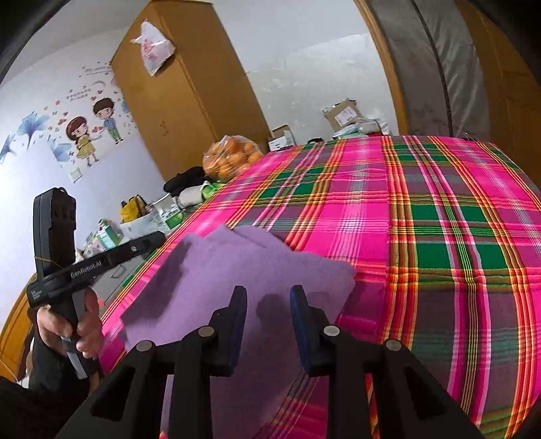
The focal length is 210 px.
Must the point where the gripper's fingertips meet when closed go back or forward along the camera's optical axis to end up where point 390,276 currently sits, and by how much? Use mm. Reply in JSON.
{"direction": "forward", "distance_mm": 36}

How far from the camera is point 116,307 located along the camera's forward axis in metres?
0.290

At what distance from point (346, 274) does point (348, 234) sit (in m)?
0.091

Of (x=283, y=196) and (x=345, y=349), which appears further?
(x=283, y=196)

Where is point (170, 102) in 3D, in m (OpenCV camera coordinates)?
(-0.616, -0.848, 0.992)

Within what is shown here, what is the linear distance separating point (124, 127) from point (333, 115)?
1.597 m

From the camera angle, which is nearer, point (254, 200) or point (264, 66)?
point (254, 200)

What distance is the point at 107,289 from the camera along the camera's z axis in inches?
35.23

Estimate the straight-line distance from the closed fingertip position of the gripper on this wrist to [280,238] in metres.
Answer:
0.149

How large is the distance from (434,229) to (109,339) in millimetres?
475

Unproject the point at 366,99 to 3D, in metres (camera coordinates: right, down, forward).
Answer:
(0.607, -0.854, 0.972)

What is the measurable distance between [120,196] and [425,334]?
1.796 metres

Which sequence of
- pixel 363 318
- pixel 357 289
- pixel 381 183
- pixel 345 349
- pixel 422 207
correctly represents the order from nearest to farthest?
1. pixel 345 349
2. pixel 363 318
3. pixel 357 289
4. pixel 422 207
5. pixel 381 183

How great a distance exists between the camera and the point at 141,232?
4.001 ft

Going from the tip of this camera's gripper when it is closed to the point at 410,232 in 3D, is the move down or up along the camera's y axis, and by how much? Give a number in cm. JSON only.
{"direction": "up", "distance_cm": 4.2}

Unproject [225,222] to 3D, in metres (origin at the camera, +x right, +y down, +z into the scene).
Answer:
(-0.078, -0.028, 0.374)

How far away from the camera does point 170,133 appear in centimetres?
118.0

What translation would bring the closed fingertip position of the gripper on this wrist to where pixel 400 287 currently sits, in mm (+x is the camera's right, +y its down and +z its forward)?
(115, 8, 23)

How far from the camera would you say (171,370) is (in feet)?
0.204

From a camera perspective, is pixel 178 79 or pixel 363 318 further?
pixel 178 79

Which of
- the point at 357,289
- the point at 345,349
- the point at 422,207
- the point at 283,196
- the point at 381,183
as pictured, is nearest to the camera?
the point at 345,349

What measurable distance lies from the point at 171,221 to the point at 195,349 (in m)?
0.836

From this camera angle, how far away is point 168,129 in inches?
45.69

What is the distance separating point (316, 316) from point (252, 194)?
0.365 meters

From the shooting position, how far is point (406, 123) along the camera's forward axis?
928 millimetres

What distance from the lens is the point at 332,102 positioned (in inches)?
43.22

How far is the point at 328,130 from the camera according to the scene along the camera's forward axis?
49.42 inches
